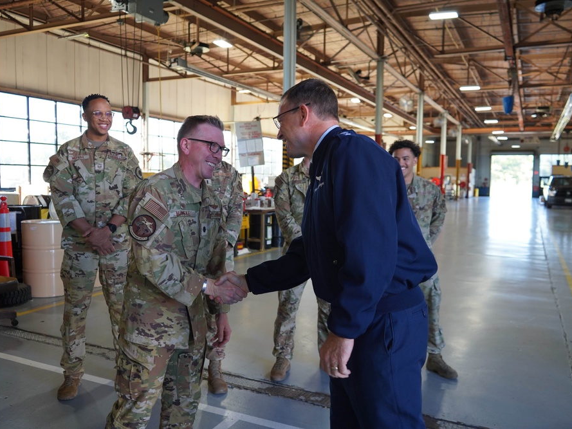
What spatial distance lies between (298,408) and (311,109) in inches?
85.1

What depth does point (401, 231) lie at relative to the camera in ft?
5.61

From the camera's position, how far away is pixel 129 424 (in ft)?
6.70

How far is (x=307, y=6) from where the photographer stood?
950cm

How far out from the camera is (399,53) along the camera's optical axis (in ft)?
57.2

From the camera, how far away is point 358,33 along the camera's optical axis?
14.3m

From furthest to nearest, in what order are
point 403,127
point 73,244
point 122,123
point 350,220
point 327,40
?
point 403,127 > point 122,123 > point 327,40 > point 73,244 > point 350,220

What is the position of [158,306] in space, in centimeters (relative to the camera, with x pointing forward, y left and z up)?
(209, 55, -40)

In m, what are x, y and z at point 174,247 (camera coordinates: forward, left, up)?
(2.12, 0.49, -0.14)

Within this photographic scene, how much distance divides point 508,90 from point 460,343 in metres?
22.3

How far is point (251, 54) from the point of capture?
17.1m

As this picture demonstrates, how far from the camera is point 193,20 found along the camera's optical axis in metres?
14.0

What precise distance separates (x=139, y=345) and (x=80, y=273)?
145 cm

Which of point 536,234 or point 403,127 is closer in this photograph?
point 536,234

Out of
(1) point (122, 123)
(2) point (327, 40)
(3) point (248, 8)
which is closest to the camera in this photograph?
(3) point (248, 8)

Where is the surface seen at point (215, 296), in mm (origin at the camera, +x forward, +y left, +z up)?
(2079, 301, -350)

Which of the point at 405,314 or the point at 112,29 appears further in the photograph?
the point at 112,29

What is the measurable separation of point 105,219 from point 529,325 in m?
4.27

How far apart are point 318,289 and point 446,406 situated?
2.02m

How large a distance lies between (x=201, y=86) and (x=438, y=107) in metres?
11.5

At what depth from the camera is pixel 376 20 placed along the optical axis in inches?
486

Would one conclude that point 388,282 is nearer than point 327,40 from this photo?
Yes

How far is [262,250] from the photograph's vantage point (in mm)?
9874
